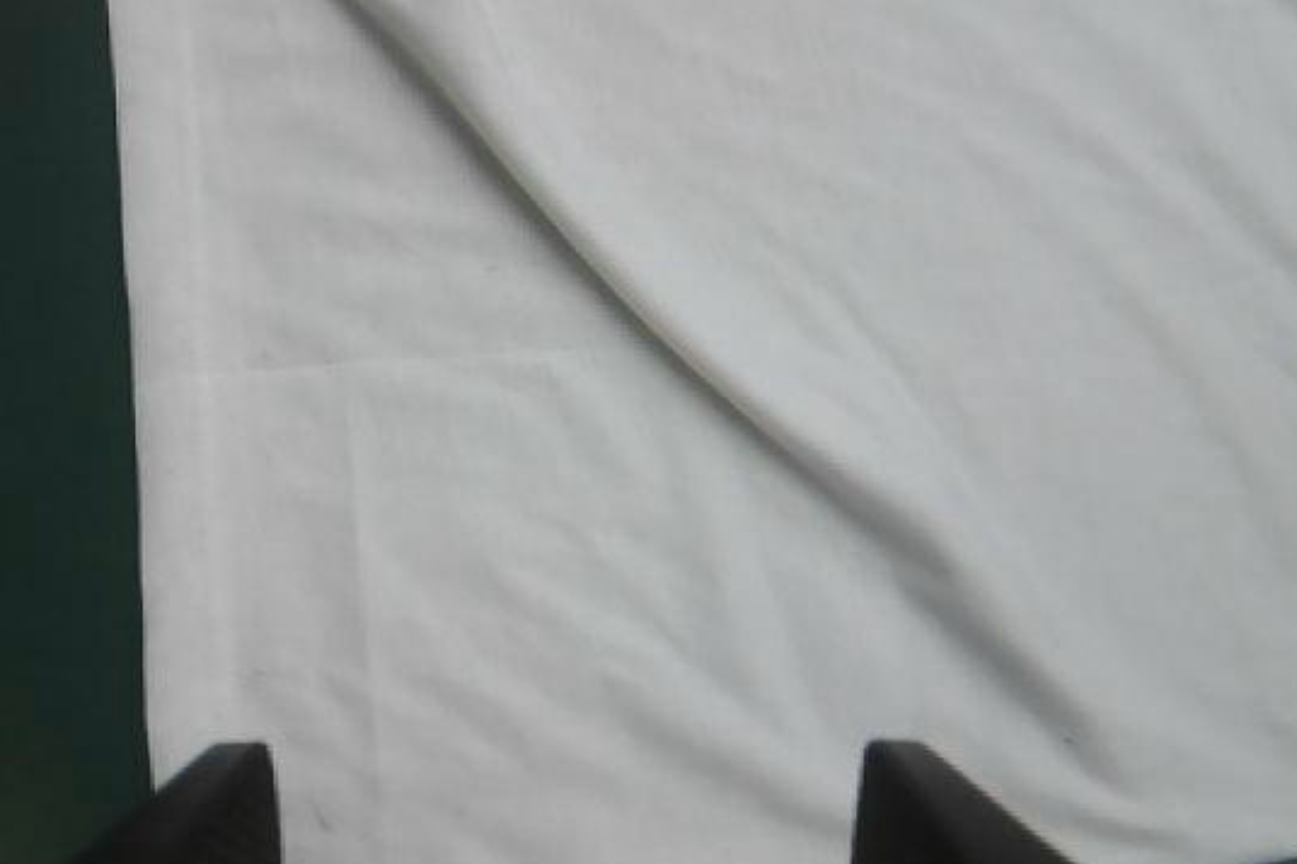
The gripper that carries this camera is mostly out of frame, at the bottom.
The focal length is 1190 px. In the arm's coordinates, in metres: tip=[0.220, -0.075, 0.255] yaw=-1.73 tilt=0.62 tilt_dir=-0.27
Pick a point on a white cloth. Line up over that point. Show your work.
White cloth: pixel (659, 419)
Where the gripper would land: (521, 826)
Error right in the picture: about 0.040 m
Error up in the picture: about 0.105 m
Picture right, in the arm's axes = (cos(yaw), sin(yaw)) = (cos(-1.73), sin(-1.73)) = (-0.159, -0.987)
Picture up, in the arm's axes = (-sin(yaw), cos(yaw)) = (0.987, -0.159)
Move = error right * picture right + error up * picture up = 0.040 * (-0.159, -0.987) + 0.105 * (0.987, -0.159) = (0.097, -0.056) m
Goal = tip + move = (0.220, -0.075) + (0.097, -0.056) = (0.317, -0.131) m
Distance to move = sqrt(0.097^2 + (-0.056)^2) = 0.112 m
Already lined up (within 0.02 m)? 0.112 >= 0.02, so no
